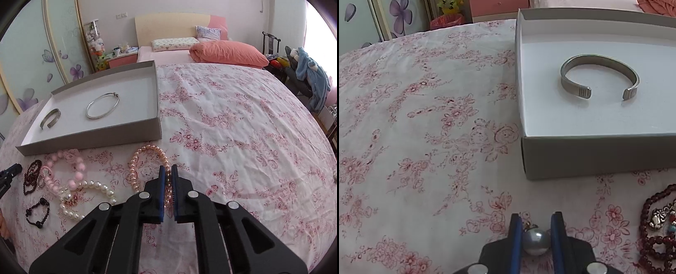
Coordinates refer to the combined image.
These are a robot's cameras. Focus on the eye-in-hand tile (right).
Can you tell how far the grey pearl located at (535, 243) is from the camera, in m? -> Around 0.109 metres
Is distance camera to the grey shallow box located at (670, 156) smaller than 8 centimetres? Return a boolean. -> False
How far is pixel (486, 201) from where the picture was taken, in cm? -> Around 13.8 centimetres
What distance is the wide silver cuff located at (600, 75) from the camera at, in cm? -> Around 20.8 centimetres
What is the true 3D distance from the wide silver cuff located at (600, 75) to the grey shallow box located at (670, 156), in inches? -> Around 4.2 inches
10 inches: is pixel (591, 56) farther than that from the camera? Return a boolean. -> False
